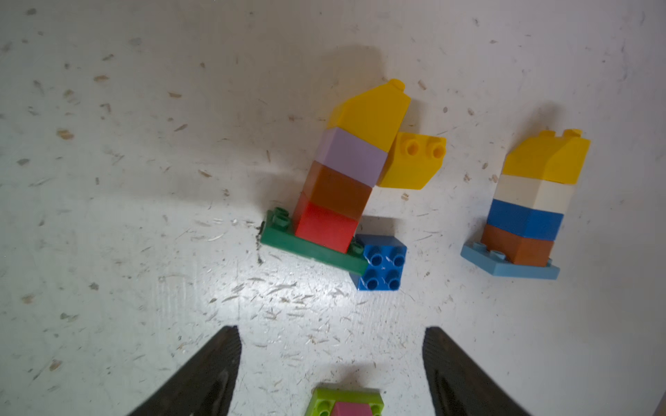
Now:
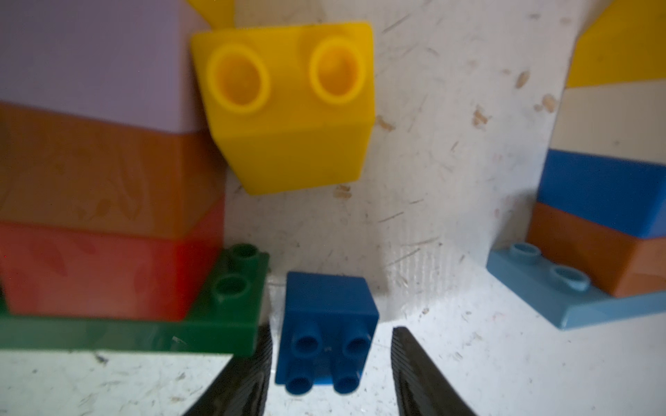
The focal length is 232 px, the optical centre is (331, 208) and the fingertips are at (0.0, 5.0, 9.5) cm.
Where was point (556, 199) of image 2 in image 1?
[494, 221]
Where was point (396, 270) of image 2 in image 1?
[418, 245]
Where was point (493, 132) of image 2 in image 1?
[471, 185]
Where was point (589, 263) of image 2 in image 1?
[505, 250]
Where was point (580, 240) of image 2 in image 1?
[503, 239]
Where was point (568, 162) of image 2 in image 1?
[499, 204]
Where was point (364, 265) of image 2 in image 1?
[405, 237]
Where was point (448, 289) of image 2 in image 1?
[441, 263]
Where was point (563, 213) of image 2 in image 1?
[497, 228]
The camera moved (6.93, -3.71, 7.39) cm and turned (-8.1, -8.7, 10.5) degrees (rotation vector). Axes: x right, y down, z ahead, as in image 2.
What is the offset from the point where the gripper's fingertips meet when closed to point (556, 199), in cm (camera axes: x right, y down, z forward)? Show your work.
Same point in image 1: (494, 221)
Lens distortion: small
With the camera's turn undone = (494, 221) rotated by (8.1, 8.7, -10.5) degrees = (552, 150)
Shift in y = 150 - 199 = -49 px
Pixels from centre = 150 - 208 = -58 px
Depth = (focal length × move down - pixels from centre × move ahead) / shift = (232 × (-3.71) - (-58) × 7.39) / (-49) = (-860.72 - (-428.62)) / (-49) = -432.1 / (-49) = 8.8 cm
Right of the camera = (x - centre x) × depth / focal length = (556 - 331) × 8.8 / 232 = 8.5 cm
Down from the camera = (y - centre y) × depth / focal length = (199 - 208) × 8.8 / 232 = -0.3 cm
From the fingertips = (right, down, depth) - fingertips = (8.5, -0.3, 8.8) - (0.0, 5.0, 9.5) = (8.5, -5.3, -0.7) cm
Between the fingers? no
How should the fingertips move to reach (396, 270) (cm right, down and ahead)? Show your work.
Same point in image 1: (418, 245)
Lens distortion: small
With the camera's turn undone = (418, 245) rotated by (8.1, 8.7, -10.5) degrees = (463, 193)
Shift in y = 193 - 270 = -77 px
Pixels from centre = 193 - 208 = -15 px
Depth = (focal length × move down - pixels from centre × move ahead) / shift = (232 × (-3.71) - (-15) × 7.39) / (-77) = (-860.72 - (-110.85)) / (-77) = -749.87 / (-77) = 9.7 cm
Right of the camera ≈ 2.7 cm
Down from the camera ≈ 2.4 cm
From the fingertips = (right, down, depth) - fingertips = (2.7, 2.4, 9.7) - (0.0, 5.0, 9.5) = (2.7, -2.6, 0.2) cm
Between the fingers? no
